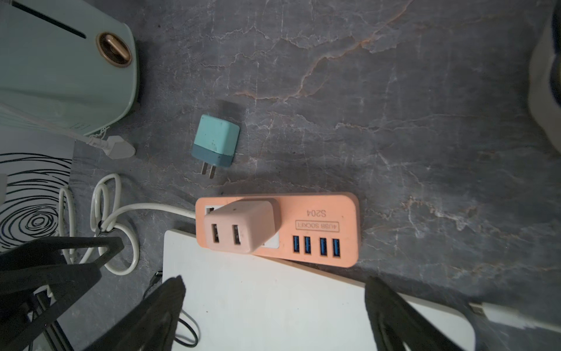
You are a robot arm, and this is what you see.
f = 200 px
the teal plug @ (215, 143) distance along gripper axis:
13.2 centimetres
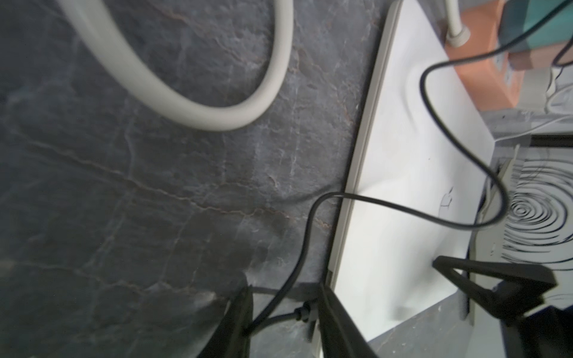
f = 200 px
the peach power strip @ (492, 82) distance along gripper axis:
13.7 centimetres
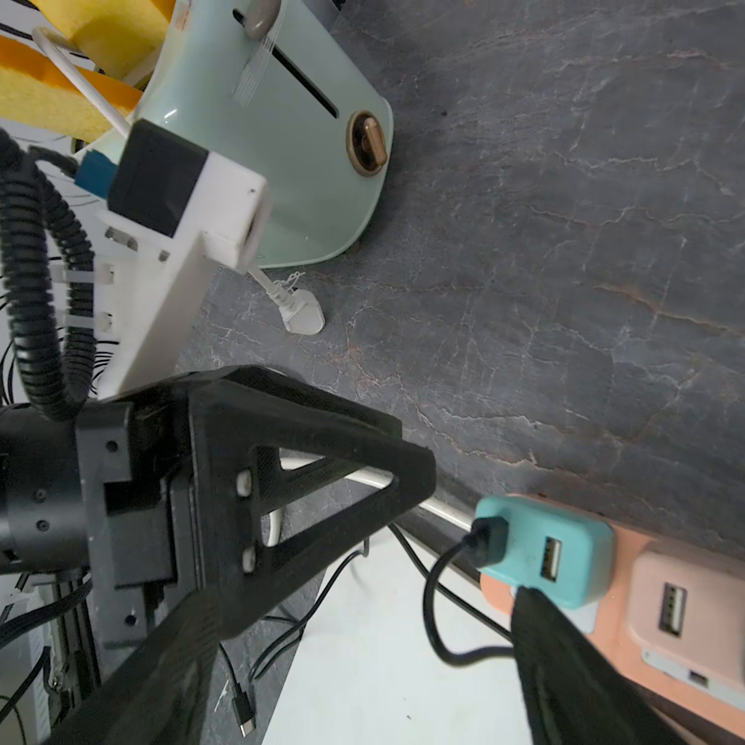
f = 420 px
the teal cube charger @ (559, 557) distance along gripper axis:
3.4 centimetres
